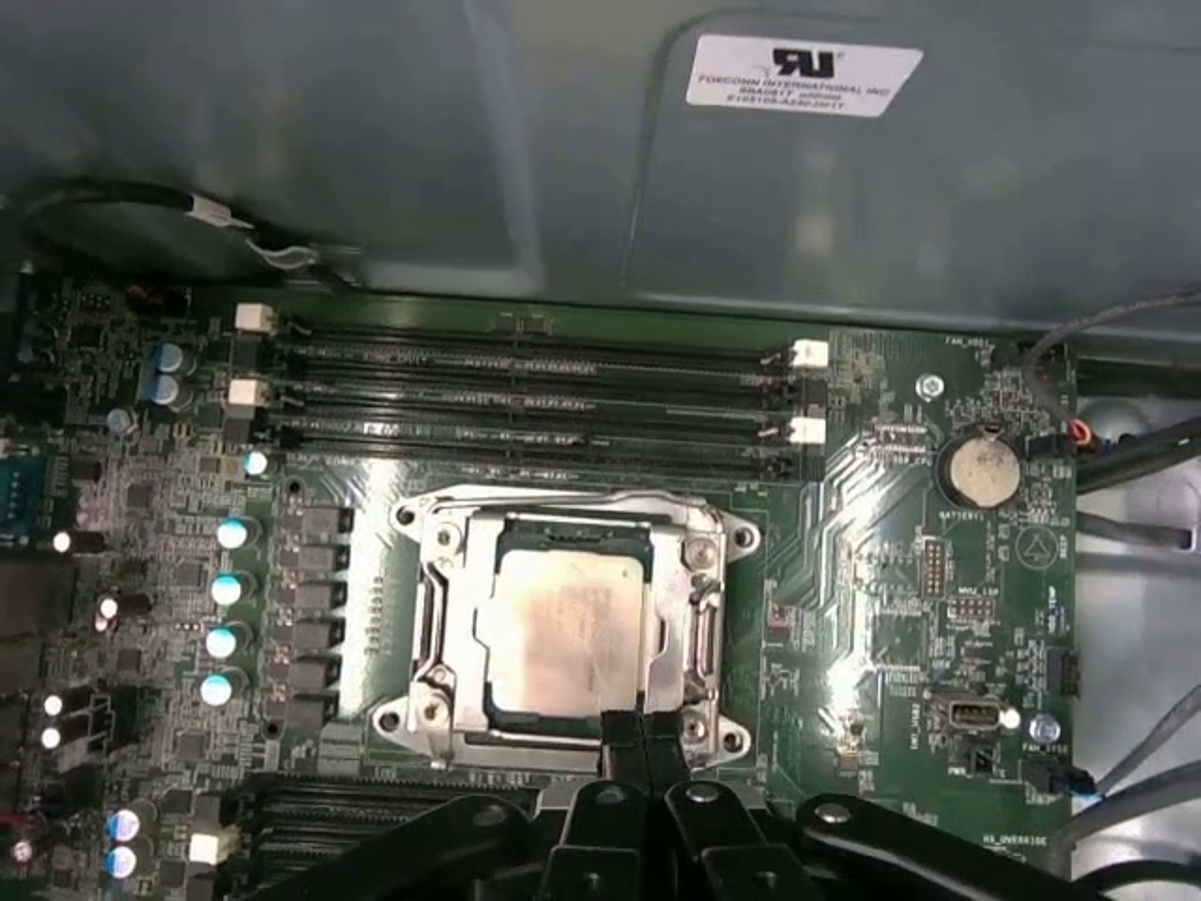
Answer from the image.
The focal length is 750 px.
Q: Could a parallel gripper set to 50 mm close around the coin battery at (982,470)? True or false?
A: true
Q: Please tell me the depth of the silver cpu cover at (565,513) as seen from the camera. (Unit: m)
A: about 0.205 m
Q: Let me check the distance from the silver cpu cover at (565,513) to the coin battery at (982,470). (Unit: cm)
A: about 11.6 cm
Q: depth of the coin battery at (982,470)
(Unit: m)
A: about 0.206 m
